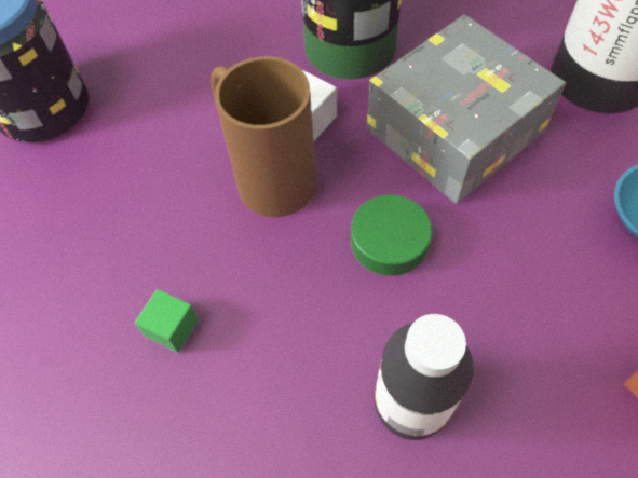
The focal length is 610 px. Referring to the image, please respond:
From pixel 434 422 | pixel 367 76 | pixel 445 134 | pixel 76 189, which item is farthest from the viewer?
pixel 367 76

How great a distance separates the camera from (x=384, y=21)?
52.6cm

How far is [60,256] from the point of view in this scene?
1.602 feet

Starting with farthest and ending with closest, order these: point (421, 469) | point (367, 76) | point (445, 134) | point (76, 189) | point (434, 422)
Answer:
point (367, 76)
point (76, 189)
point (445, 134)
point (421, 469)
point (434, 422)

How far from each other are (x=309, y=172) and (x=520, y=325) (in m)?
0.195

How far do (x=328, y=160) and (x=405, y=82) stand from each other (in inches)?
3.61

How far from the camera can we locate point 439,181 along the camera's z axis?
1.637 feet

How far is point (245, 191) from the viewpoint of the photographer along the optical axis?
482mm

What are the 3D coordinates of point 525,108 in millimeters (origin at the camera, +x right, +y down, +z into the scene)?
(157, -99, 469)

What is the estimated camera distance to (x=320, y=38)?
1.779ft

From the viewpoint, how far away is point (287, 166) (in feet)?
1.463

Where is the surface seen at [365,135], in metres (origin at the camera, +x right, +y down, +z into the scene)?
(0.041, -0.091, 0.539)

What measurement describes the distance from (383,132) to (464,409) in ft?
0.773

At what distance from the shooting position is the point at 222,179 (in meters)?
0.521

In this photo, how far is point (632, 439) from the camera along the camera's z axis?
40.6 centimetres

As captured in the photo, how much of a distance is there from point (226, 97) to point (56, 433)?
263 millimetres

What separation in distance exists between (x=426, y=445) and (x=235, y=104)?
0.911ft

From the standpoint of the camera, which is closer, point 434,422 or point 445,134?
point 434,422

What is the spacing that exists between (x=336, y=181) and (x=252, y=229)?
0.082 metres

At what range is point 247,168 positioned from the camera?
0.448 m

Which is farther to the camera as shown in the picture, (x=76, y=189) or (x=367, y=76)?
(x=367, y=76)

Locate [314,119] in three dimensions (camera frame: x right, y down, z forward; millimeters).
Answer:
(-4, -101, 515)

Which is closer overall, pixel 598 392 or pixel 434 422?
pixel 434 422
